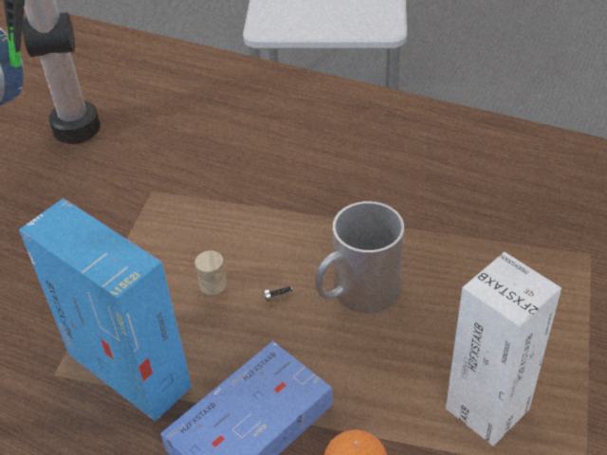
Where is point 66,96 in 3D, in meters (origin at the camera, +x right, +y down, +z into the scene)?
(-0.350, -0.195, 1.275)

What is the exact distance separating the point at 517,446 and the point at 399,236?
0.873 ft

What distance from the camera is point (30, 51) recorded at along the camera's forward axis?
1.207 m

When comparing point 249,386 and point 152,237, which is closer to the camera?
point 249,386

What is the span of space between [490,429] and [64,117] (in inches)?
30.76

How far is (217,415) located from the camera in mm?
931

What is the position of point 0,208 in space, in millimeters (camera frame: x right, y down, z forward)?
(-433, -28, 1230)

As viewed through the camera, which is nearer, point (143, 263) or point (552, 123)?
point (143, 263)

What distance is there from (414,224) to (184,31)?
7.237 feet

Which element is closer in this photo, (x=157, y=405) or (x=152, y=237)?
(x=157, y=405)

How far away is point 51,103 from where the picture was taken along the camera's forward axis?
4.587 ft

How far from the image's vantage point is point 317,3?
2.408m

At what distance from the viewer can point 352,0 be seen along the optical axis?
7.908 ft

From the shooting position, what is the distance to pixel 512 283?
816 mm

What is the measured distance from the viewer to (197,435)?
91.5 centimetres

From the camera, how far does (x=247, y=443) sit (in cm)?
90.6

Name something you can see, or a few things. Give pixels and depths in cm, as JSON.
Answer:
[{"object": "box", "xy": [252, 409], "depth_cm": 93.4}]

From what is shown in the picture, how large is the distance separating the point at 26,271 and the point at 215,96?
434 mm
